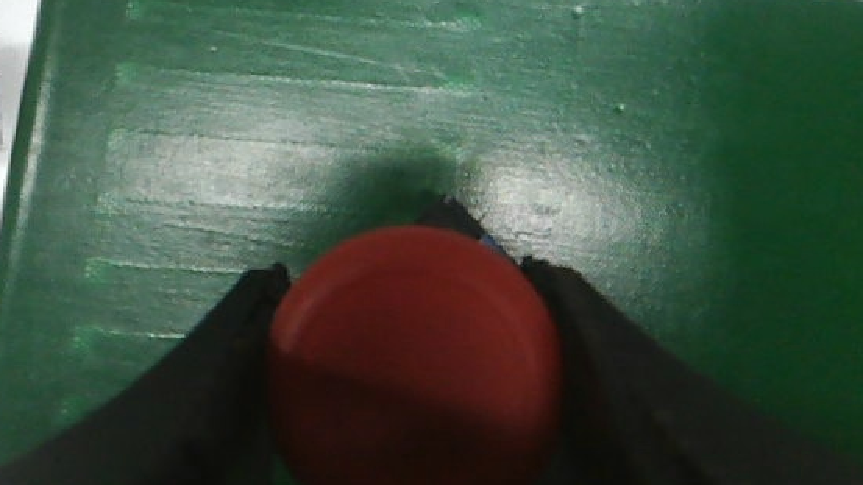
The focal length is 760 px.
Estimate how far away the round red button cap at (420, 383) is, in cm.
9.9
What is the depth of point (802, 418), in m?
0.163
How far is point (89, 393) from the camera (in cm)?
16.6
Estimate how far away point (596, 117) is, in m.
0.169
